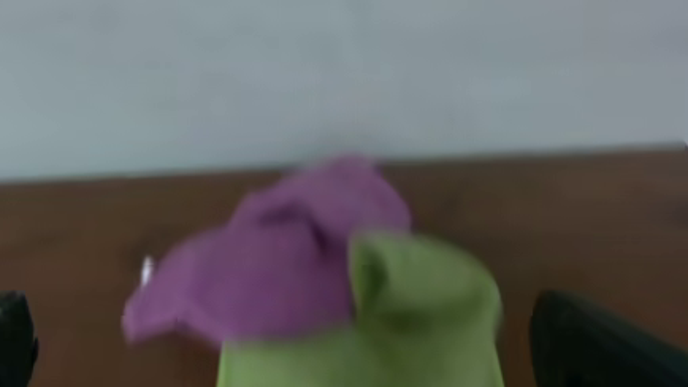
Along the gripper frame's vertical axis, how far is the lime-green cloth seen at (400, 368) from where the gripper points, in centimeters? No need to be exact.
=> 17 down
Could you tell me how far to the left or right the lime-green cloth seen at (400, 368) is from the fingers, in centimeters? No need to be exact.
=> 7 right
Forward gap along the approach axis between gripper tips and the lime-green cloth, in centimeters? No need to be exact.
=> 14
